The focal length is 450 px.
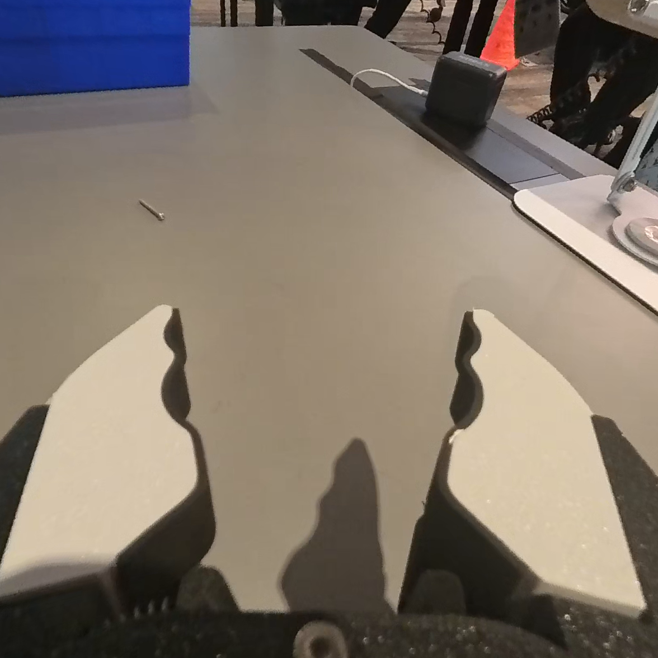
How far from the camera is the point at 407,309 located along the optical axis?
0.31m

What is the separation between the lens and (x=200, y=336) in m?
0.27

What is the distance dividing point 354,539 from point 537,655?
0.524 ft

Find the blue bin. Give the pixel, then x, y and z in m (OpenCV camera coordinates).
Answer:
(31,30), at (-0.277, -0.277, 0.421)

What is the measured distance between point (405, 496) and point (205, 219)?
0.25m

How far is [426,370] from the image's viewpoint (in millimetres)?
272

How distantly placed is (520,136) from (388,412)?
0.45 meters

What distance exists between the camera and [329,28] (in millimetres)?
775

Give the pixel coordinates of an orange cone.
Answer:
(503,36)

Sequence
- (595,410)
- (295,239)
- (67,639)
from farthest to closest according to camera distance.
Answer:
(295,239) → (595,410) → (67,639)

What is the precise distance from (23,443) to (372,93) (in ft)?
2.02

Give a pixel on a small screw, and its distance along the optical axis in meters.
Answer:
(151, 209), 0.349 meters

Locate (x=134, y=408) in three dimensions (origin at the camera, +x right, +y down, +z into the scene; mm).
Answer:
(-38, 15, 86)

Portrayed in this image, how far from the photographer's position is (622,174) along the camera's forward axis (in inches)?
16.91

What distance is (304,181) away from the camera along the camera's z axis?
0.41 meters

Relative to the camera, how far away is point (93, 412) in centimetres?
8.5

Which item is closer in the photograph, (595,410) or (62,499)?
(62,499)

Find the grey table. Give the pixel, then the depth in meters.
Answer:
[310,210], 0.378 meters

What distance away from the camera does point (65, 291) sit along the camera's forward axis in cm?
28.0

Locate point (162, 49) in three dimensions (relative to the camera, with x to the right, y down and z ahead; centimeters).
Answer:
(-17.9, -29.9, 48.7)

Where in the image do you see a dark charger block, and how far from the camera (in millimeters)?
[464, 88], 524 millimeters

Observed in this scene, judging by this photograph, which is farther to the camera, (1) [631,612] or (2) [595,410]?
(2) [595,410]
